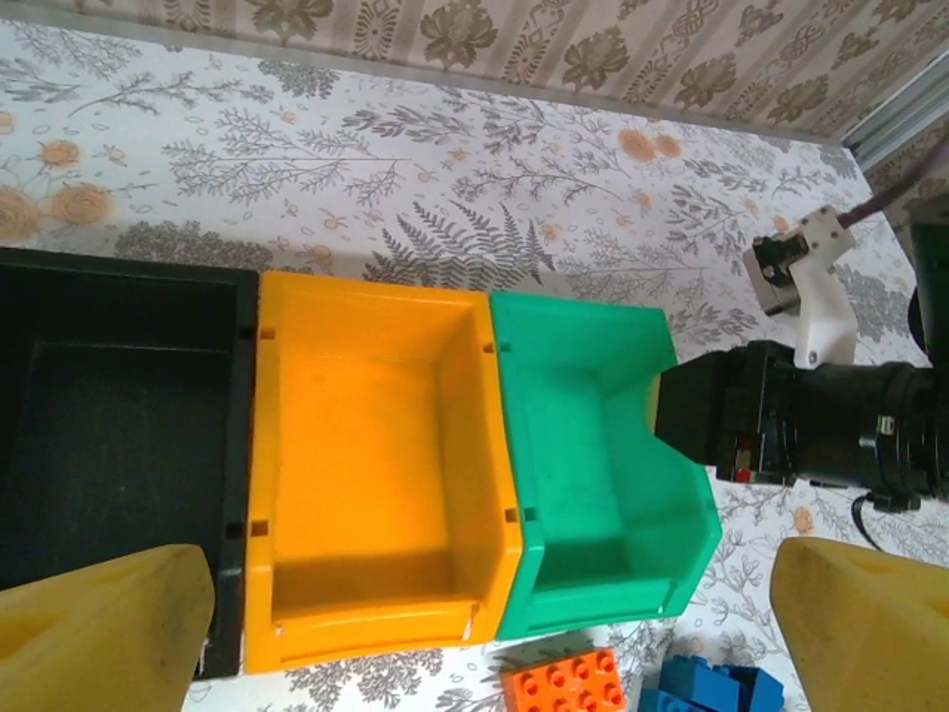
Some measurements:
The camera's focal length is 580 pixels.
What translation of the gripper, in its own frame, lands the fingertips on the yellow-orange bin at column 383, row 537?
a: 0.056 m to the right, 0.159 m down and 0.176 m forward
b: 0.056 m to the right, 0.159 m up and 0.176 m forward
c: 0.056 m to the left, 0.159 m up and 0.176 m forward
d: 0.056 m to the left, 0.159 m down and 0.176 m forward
d: 0.056 m to the left, 0.159 m down and 0.176 m forward
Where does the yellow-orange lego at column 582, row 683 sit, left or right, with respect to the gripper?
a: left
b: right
b: right
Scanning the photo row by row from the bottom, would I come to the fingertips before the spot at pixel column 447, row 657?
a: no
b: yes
a: no
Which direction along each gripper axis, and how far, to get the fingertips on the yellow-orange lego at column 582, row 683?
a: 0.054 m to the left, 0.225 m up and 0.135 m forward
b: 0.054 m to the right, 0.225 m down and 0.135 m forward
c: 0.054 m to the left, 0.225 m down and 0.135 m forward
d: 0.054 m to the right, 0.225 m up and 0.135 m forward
b: 0.054 m to the right, 0.225 m down and 0.135 m forward
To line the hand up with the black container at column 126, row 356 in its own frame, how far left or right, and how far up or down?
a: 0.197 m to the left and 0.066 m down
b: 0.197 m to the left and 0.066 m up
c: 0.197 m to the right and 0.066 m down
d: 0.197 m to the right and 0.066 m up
a: 0.197 m to the left and 0.066 m down
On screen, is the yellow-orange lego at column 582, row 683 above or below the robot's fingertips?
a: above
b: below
b: below
